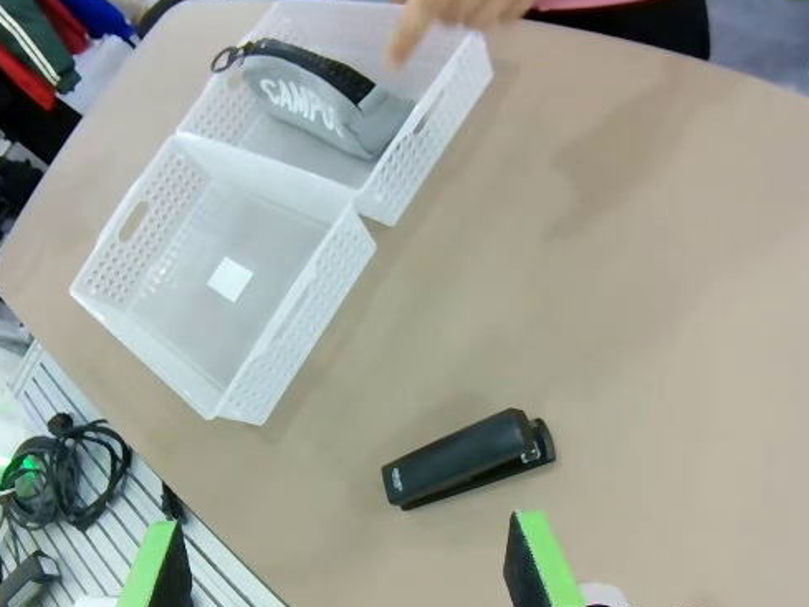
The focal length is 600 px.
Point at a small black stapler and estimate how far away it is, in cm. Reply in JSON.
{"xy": [508, 444], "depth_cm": 36.8}
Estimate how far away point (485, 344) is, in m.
0.45
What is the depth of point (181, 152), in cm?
63.7
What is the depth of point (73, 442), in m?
0.85
